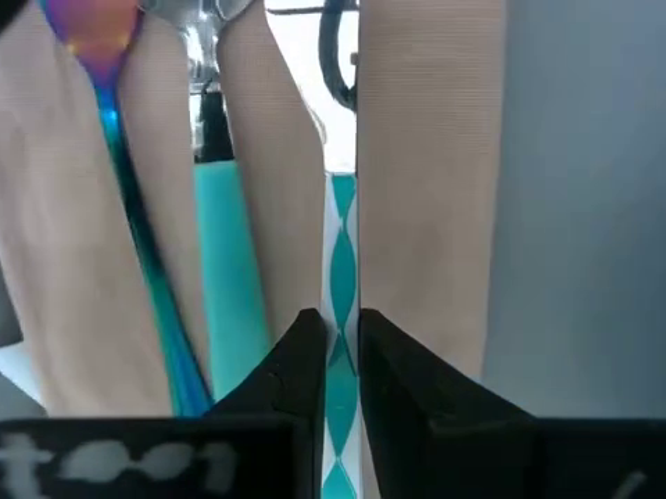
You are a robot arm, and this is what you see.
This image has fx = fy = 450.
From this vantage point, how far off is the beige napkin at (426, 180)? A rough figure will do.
12 centimeters.

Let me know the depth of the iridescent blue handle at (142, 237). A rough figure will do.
12 centimeters.

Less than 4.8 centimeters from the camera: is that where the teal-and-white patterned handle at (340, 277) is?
Nope.

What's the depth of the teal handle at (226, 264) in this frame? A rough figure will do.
12 centimeters.

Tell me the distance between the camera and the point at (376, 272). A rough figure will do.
12 centimeters.

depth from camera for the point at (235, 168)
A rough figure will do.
12 centimeters.

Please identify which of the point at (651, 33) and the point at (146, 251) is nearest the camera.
The point at (651, 33).

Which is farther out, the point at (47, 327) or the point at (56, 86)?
The point at (47, 327).

